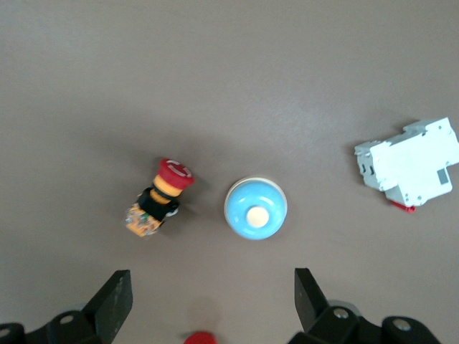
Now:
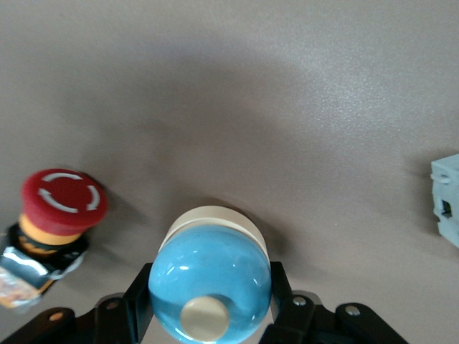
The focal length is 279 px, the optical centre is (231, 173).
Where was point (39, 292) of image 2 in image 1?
[159, 224]
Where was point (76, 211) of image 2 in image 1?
[183, 175]
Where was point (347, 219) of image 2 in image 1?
[318, 179]
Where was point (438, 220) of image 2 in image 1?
[363, 177]
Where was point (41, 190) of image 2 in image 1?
[167, 164]
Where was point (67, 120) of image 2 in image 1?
[172, 135]
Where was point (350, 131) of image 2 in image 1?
[314, 134]
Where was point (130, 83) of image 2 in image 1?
[207, 116]
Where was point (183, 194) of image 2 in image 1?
[232, 171]
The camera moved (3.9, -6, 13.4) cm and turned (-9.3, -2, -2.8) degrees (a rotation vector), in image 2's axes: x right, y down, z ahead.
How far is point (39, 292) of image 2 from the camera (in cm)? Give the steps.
Match in image 1: (159, 224)
Lens distortion: small
With the camera's turn undone = (159, 224) rotated by (9.3, 2, 2.8) degrees = (169, 175)
Parallax in x = 169 - 39 = 130 px
Pixels from centre = 169 - 231 = -62 px
Depth = (focal length * move right - pixels from centre * move ahead) / parallax = (279 * 3.9 - (-62) * 13.4) / 130 = (1088.1 - (-830.8)) / 130 = 1918.9 / 130 = 14.8 cm
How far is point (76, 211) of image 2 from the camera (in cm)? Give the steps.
Match in image 1: (183, 175)
Lens distortion: small
With the camera's turn undone = (183, 175) rotated by (9.3, 2, 2.8) degrees = (194, 127)
Parallax in x = 194 - 76 = 118 px
Pixels from centre = 194 - 231 = -37 px
Depth = (focal length * move right - pixels from centre * move ahead) / parallax = (279 * 3.9 - (-37) * 13.4) / 118 = (1088.1 - (-495.8)) / 118 = 1583.9 / 118 = 13.4 cm
